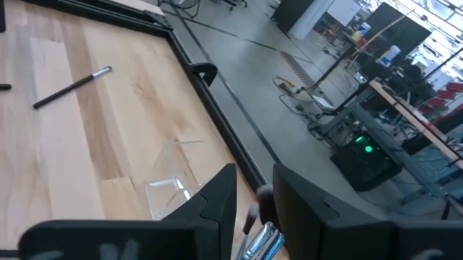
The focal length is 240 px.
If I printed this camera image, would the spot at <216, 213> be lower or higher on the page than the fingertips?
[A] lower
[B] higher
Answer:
A
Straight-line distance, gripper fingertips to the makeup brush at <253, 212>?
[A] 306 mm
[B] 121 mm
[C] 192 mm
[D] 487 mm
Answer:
B
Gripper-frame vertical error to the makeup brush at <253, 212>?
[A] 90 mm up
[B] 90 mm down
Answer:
B
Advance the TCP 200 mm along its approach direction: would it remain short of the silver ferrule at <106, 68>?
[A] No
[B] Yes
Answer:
B
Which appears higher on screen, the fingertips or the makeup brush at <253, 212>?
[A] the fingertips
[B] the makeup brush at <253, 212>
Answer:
A
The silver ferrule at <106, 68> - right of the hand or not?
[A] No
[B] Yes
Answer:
A
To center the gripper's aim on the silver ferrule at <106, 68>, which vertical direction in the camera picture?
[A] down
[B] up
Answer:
B
